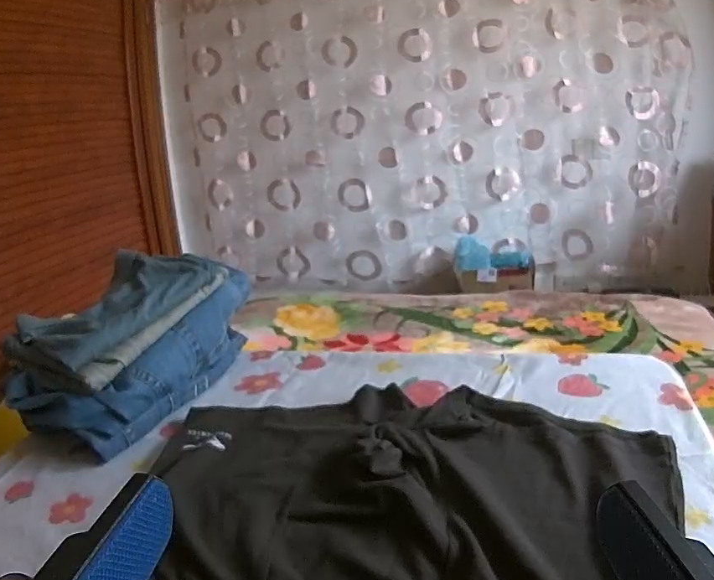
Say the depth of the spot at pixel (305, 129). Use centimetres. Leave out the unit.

217.8

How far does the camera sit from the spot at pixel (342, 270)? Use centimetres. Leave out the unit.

233.5

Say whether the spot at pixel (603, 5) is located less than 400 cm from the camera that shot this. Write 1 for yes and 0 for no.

1

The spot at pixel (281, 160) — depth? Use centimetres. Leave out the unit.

224.1

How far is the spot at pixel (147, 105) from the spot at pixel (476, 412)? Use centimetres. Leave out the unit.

133.6

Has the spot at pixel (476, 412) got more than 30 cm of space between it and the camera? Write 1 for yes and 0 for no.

1

